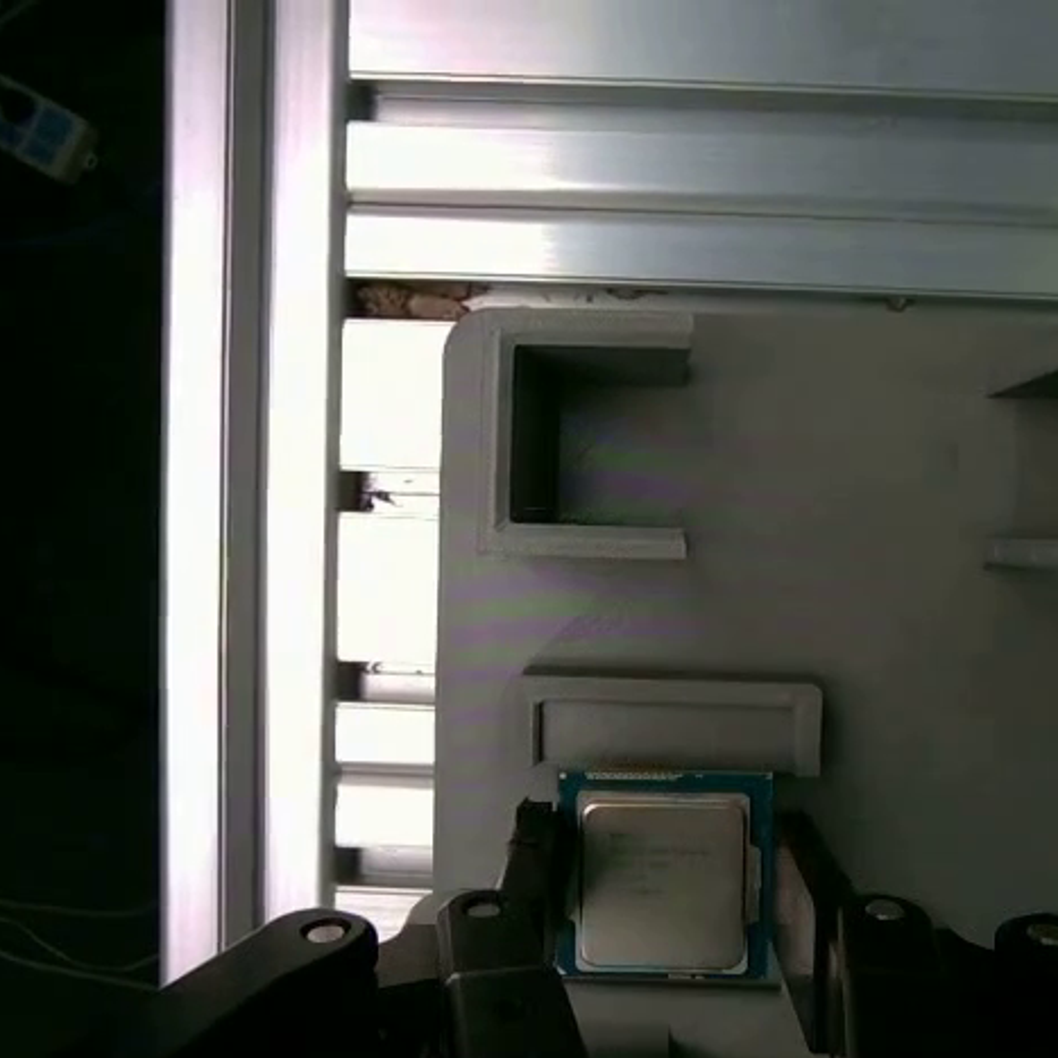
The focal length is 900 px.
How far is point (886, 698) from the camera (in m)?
0.180
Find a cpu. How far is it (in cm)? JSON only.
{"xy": [667, 891], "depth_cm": 15.5}
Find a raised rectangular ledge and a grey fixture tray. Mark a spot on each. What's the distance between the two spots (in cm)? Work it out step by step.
Raised rectangular ledge: at (676, 726), depth ≈ 17.1 cm
Grey fixture tray: at (927, 615), depth ≈ 17.9 cm
Gap in the image plane ≈ 5.5 cm
Depth gap = 17.9 − 17.1 = 0.8 cm
Straight-line distance = √(gap in the image plane² + depth gap²) = √(5.5² + 0.8²) = 5.6 cm
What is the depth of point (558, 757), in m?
0.173
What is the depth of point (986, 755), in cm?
18.0
